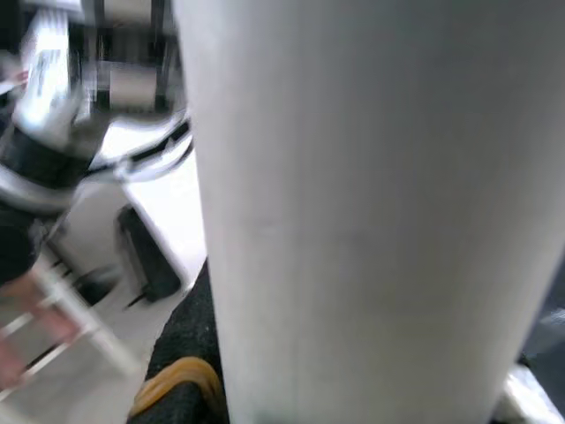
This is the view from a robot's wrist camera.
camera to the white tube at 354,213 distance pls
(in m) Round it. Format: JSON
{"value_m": 0.05}
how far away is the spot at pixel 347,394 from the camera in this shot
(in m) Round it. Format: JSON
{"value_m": 0.06}
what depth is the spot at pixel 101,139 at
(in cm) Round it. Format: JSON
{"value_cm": 23}
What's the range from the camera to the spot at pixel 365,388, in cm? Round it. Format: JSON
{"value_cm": 6}
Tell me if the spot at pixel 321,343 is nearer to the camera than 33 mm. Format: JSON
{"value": false}
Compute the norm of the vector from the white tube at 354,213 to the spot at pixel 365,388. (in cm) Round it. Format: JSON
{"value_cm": 3}
